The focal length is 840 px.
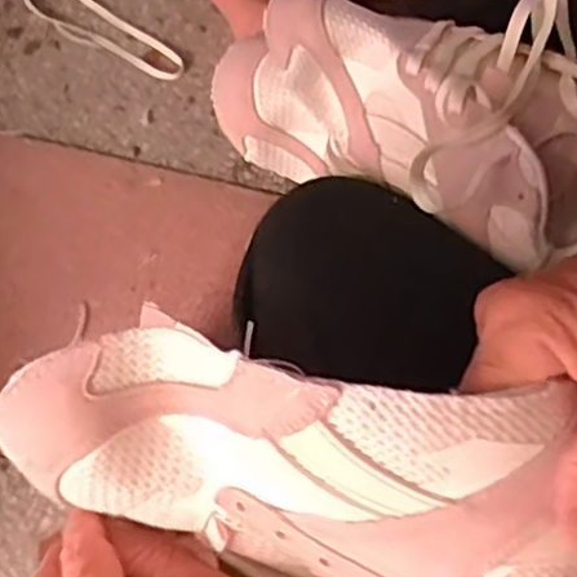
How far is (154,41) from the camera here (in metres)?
0.886

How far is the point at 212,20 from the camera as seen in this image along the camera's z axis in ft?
2.906

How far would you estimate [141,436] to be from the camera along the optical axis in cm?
29.7

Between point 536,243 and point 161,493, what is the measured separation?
235 mm

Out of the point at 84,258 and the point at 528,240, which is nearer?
the point at 528,240

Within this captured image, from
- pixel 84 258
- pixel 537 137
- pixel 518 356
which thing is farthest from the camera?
pixel 84 258

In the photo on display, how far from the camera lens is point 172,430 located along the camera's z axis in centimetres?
29.8

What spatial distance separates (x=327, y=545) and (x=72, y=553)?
0.331 feet

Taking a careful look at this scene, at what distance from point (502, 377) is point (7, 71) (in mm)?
764

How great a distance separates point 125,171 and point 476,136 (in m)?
0.500

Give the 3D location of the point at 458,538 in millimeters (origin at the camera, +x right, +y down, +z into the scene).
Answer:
(50, 73, 254)

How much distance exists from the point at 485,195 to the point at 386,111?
0.233ft

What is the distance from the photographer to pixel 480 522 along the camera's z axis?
0.824 ft

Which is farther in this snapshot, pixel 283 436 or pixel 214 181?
pixel 214 181

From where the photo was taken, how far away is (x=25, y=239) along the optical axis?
0.831 metres

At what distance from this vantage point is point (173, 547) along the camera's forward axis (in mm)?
322

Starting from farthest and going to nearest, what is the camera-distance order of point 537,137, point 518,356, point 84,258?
point 84,258, point 537,137, point 518,356

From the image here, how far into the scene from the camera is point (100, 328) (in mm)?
801

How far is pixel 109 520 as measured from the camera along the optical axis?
324 millimetres

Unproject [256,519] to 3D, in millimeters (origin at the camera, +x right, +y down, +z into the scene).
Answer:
(-11, 78, 292)

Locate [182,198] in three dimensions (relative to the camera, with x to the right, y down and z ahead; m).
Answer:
(-0.107, -0.092, 0.836)

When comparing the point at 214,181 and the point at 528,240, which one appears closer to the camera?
the point at 528,240

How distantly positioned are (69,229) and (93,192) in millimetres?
44
